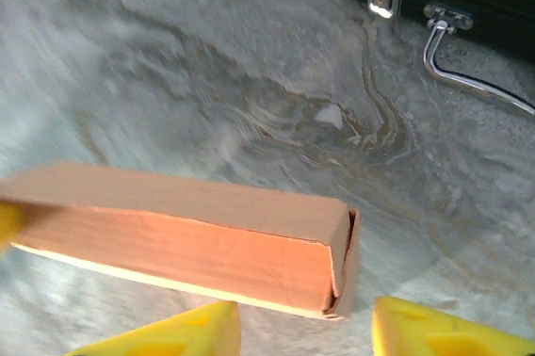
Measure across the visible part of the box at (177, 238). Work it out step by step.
True size ≈ 4.6 cm
Endpoints: (170, 287), (186, 178)
Size in the image = sqrt((186 - 170)^2 + (287 - 178)^2) = 110 px
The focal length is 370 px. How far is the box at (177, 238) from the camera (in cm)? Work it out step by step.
Distance = focal length * true size / size in the image = 370 * 4.6 / 110 = 15.5 cm
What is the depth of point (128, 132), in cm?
30.5
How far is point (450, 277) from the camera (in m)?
0.225
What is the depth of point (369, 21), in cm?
30.1
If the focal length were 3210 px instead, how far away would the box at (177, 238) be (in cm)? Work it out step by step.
Distance = focal length * true size / size in the image = 3210 * 4.6 / 110 = 134.2 cm
